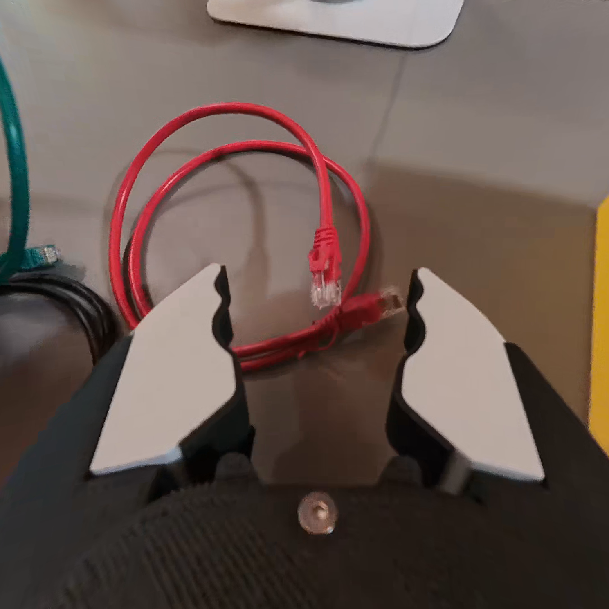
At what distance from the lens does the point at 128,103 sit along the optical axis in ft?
0.869

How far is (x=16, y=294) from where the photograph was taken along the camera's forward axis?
8.24 inches

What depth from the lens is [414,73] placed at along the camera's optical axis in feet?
0.773

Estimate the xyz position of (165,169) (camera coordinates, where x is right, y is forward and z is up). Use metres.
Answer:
(-0.098, 0.233, 0.097)

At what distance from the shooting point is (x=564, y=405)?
0.235ft

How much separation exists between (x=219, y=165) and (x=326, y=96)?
0.097 m

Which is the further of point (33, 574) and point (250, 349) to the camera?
point (250, 349)

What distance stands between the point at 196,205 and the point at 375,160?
0.402 ft

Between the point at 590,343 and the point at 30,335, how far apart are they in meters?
0.298

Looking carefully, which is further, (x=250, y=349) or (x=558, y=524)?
(x=250, y=349)

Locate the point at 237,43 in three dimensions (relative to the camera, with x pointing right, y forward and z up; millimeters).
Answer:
(-58, 277, 229)

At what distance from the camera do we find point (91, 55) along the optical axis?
29.7 centimetres

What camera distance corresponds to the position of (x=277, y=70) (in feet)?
0.842

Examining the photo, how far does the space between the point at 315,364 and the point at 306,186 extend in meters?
0.116

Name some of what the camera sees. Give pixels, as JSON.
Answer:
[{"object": "red cord", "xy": [225, 216]}]

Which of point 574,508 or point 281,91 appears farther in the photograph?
point 281,91

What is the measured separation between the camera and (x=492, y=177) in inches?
7.65

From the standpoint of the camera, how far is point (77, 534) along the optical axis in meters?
0.055
